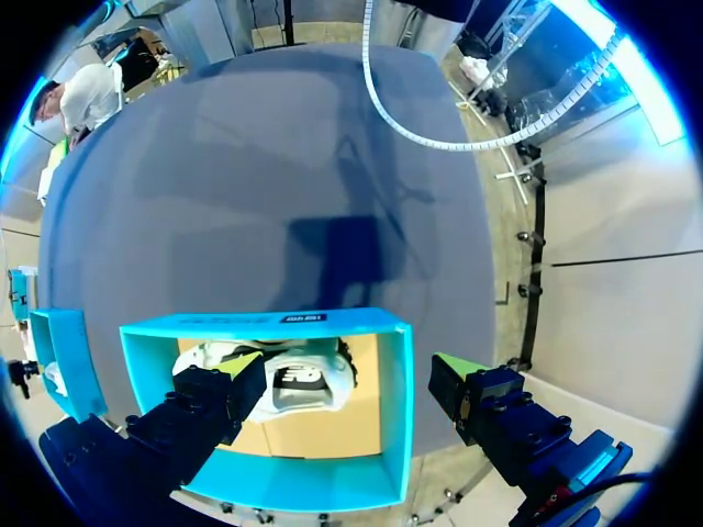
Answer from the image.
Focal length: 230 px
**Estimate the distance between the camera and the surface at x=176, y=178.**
I'd estimate 338 mm.

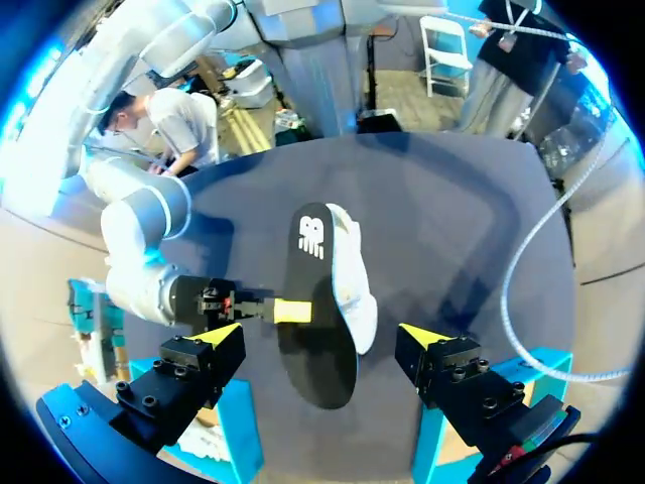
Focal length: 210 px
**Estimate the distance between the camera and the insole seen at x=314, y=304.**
I'd estimate 231 mm.

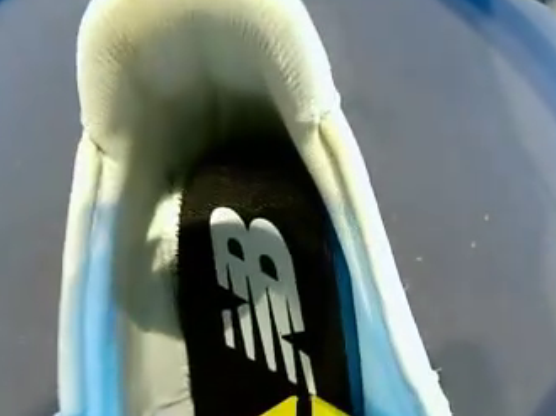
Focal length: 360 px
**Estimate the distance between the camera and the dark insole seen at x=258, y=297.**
I'd estimate 105 mm.

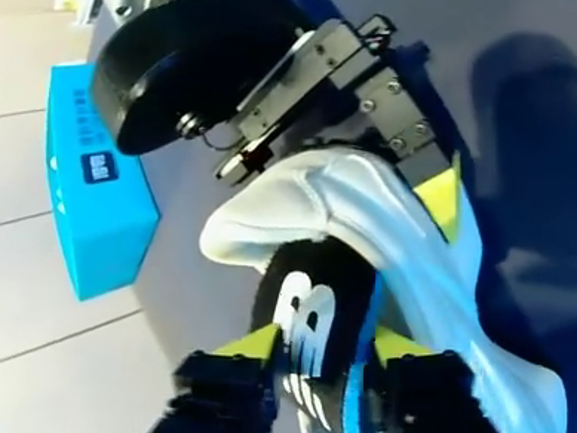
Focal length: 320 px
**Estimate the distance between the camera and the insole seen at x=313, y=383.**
I'd estimate 99 mm.

